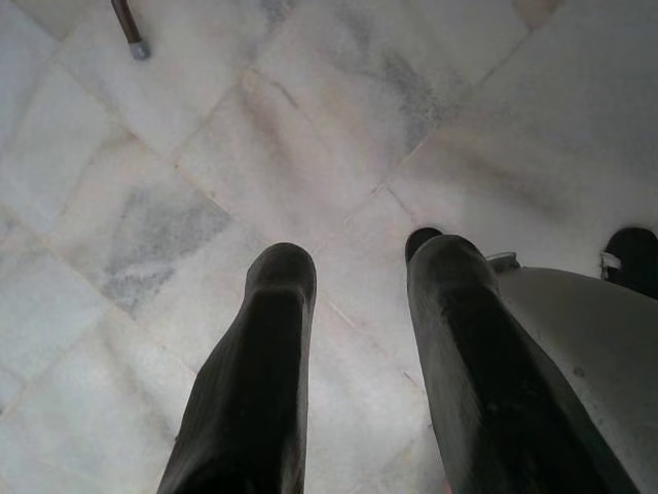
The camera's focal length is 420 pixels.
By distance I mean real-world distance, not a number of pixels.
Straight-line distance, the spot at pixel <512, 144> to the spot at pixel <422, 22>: 21.0 centimeters.
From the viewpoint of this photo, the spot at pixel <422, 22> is 58.1 centimeters away.
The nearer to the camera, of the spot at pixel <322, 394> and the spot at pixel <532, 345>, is the spot at pixel <532, 345>.
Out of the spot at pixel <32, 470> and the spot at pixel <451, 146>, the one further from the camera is the spot at pixel <32, 470>.
